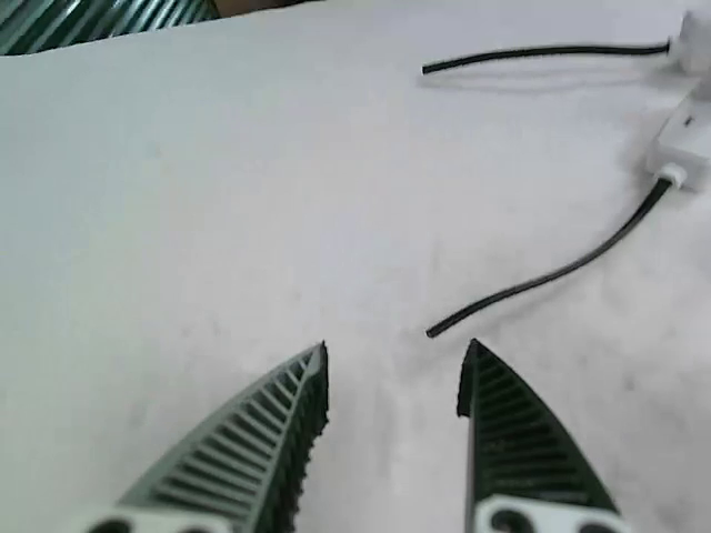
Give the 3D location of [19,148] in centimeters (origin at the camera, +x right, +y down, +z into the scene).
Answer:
(-19.0, -6.6, 29.7)

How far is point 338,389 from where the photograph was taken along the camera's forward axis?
0.589 ft

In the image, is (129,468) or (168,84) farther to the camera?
(168,84)

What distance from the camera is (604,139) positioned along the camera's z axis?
211mm

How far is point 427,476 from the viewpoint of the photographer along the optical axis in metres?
0.159

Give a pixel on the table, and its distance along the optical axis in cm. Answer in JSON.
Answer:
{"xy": [168, 200], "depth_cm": 24.6}

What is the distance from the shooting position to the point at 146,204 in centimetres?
24.9

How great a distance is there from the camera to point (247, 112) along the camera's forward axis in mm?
264

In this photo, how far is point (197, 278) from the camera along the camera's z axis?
218 mm

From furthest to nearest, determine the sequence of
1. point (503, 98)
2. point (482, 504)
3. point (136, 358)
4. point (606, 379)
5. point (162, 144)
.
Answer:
1. point (162, 144)
2. point (503, 98)
3. point (136, 358)
4. point (606, 379)
5. point (482, 504)

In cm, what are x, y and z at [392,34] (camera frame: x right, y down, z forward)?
(2.6, -12.0, 27.0)

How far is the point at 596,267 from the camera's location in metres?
0.184

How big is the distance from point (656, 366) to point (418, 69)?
170 millimetres

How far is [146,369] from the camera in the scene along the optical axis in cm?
19.9

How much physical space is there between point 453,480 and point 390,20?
23.2 centimetres

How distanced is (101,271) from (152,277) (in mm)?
27

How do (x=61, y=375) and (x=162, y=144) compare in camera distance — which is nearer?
(x=61, y=375)

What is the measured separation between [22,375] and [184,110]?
154 millimetres
